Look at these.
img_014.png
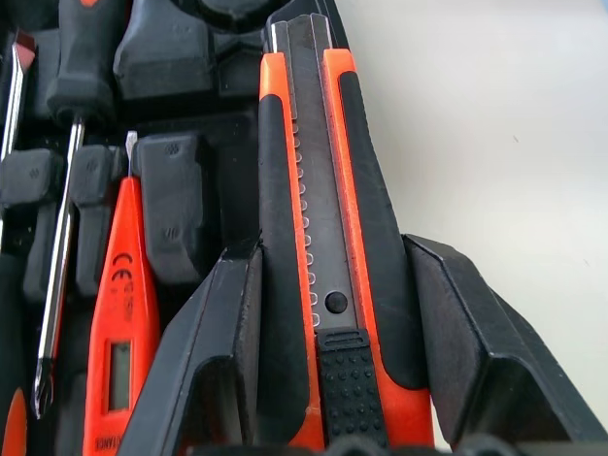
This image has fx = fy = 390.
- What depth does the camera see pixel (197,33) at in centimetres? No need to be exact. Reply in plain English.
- That's 14 cm.
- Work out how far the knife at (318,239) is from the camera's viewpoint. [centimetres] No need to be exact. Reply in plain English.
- Around 9 cm.
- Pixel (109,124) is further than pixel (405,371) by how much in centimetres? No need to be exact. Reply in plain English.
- Something like 6 cm.
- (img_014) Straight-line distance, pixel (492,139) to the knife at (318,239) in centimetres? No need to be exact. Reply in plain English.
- That's roughly 10 cm.
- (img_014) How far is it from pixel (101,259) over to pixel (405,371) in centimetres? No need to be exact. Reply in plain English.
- Around 9 cm, point to point.
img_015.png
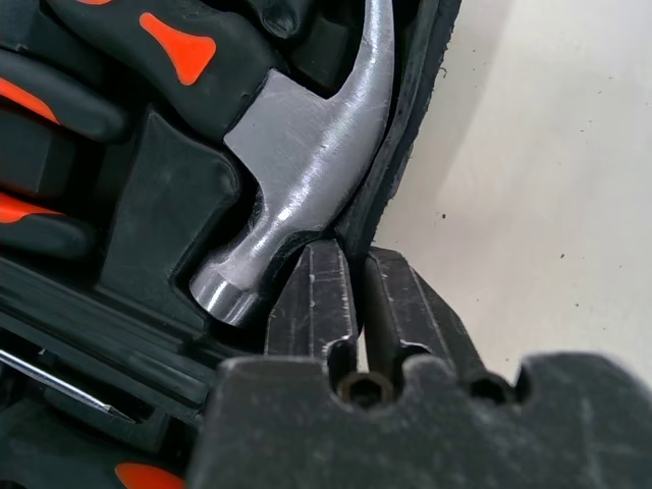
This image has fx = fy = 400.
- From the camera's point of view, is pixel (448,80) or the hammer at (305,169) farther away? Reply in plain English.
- I'd go with pixel (448,80).
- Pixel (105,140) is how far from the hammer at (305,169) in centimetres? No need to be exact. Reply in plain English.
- Best guess: 6 cm.
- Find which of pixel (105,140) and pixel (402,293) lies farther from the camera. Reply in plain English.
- Pixel (105,140).
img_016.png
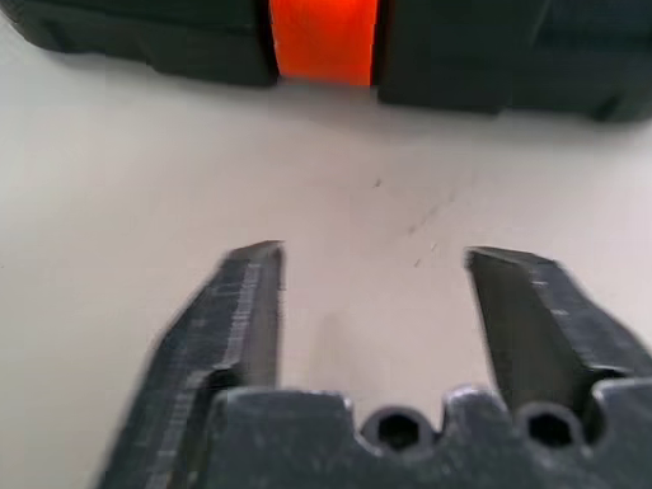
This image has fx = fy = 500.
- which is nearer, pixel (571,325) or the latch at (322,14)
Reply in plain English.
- Pixel (571,325) is closest.
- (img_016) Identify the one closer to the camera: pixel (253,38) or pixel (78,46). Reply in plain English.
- Pretty sure it's pixel (253,38).
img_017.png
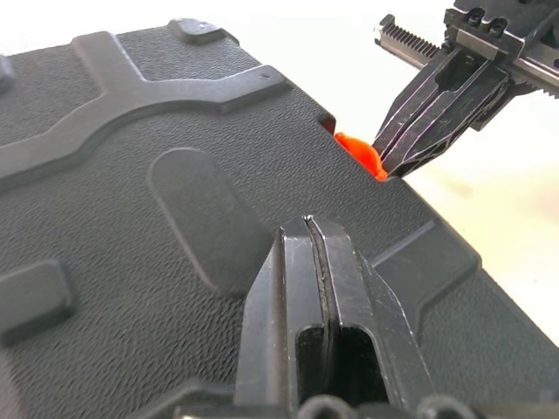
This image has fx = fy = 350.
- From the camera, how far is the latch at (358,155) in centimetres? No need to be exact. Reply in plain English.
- The depth is 14 cm.
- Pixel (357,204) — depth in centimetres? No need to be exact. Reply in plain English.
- Approximately 12 cm.
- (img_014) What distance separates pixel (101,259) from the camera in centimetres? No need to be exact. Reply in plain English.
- Close to 11 cm.
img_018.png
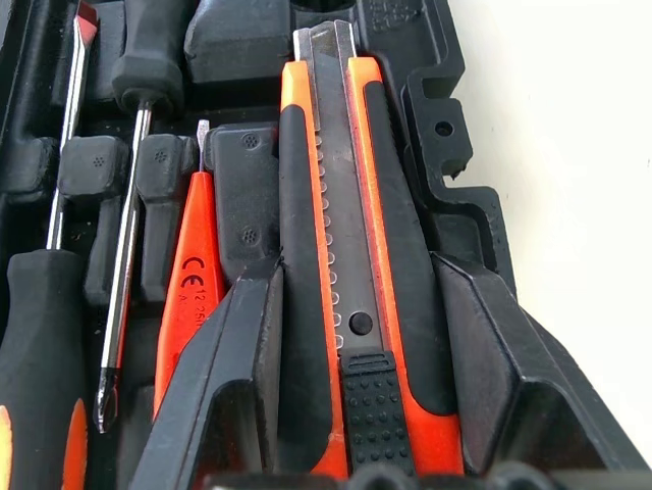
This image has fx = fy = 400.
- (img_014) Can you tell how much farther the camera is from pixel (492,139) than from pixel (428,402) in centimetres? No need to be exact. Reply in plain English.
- My estimate is 7 cm.
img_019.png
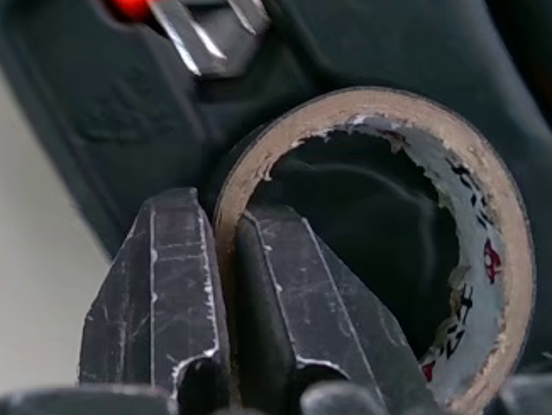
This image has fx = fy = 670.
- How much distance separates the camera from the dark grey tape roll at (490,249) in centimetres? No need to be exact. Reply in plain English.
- Roughly 11 cm.
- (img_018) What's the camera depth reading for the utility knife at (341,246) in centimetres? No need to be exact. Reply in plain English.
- Around 9 cm.
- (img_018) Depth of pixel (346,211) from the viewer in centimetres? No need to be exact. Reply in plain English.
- 9 cm from the camera.
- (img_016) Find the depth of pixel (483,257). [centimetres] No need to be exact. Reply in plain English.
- I'd estimate 10 cm.
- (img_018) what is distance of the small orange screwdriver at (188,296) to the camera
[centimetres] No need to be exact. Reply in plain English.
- Estimated at 10 cm.
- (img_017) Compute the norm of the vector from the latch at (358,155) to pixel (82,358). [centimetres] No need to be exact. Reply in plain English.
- The distance is about 12 cm.
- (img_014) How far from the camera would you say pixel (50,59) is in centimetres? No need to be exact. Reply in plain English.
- Looks like 15 cm.
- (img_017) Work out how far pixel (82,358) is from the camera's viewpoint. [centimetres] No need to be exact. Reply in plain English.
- The camera is 9 cm from pixel (82,358).
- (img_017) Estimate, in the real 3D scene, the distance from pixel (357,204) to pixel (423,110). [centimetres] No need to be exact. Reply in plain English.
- That's roughly 6 cm.
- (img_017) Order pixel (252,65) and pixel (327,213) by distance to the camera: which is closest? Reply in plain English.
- Pixel (327,213) is nearer the lens.
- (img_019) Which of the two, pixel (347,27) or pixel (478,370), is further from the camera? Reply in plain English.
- I'd go with pixel (347,27).
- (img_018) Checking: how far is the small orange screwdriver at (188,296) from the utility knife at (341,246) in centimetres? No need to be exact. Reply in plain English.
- I get 4 cm.
